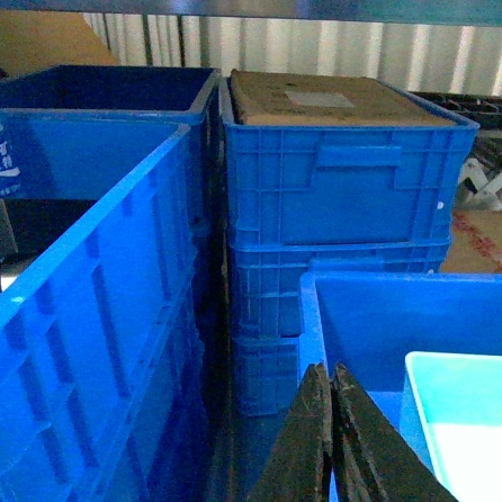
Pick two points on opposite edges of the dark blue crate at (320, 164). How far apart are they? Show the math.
True span: about 30.5 cm
Opposite edges: (228, 162), (461, 168)
Span in pixels = sqrt((461 - 228)^2 + (168 - 162)^2) = 233 px
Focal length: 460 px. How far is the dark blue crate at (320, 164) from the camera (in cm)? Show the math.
Distance = focal length * true span / span in pixels = 460 * 30.5 / 233 = 60.2 cm
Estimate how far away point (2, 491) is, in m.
0.209
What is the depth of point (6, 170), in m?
0.486
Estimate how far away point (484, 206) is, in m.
1.116
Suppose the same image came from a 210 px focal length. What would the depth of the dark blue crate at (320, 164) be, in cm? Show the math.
Distance = focal length * true span / span in pixels = 210 * 30.5 / 233 = 27.5 cm
